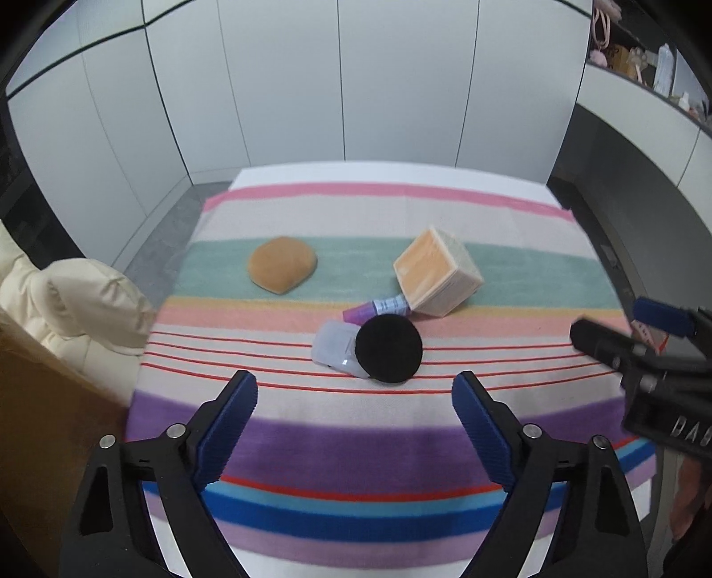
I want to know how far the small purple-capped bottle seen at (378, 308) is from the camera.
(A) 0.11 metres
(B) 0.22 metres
B

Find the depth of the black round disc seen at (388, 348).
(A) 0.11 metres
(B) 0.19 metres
B

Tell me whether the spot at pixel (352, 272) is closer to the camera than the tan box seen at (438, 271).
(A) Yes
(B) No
B

